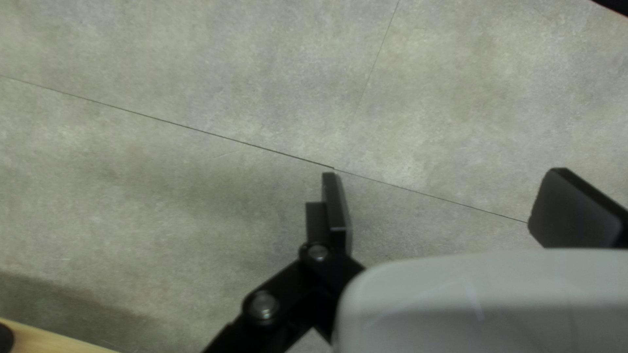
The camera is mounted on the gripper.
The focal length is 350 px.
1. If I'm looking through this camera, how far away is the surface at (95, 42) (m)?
0.227 metres
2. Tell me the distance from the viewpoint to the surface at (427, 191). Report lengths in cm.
29.5 centimetres
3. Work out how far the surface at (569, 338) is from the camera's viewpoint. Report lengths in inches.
2.5 inches
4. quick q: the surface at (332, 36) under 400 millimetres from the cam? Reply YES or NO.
YES
